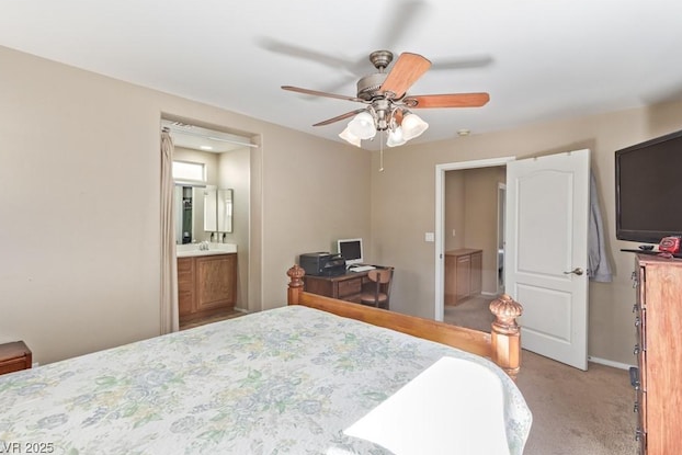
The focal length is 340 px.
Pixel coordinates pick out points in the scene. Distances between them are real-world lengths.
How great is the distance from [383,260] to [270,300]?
1.85 m

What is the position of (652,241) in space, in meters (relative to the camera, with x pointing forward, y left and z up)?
(1.98, -1.85, -0.08)

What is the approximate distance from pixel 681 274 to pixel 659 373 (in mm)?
468

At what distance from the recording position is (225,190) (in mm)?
4813

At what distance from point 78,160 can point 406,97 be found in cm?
221

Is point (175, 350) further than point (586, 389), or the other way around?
point (586, 389)

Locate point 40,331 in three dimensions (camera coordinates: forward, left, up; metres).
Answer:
(2.16, 1.92, -0.66)

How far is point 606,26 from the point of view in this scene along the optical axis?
5.66ft

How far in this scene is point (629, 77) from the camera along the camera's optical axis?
2.34 meters

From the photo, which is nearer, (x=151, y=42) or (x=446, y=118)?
(x=151, y=42)

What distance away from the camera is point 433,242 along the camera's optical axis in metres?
4.26

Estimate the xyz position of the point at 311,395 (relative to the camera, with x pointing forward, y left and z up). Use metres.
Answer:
(1.19, 0.10, -0.59)

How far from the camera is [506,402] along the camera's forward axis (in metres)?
1.31

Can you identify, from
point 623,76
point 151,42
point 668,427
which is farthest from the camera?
point 623,76

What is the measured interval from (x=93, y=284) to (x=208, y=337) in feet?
3.95

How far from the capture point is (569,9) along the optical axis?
1.59 meters

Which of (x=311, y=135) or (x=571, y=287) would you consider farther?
(x=311, y=135)

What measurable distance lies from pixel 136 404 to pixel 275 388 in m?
0.46

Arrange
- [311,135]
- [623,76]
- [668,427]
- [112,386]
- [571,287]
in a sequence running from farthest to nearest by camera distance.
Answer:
[311,135] > [571,287] > [623,76] > [668,427] > [112,386]

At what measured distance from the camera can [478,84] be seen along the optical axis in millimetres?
2473

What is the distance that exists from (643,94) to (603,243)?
4.16 feet

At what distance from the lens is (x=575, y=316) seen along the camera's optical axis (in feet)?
10.1

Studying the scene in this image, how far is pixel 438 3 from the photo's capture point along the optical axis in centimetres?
156
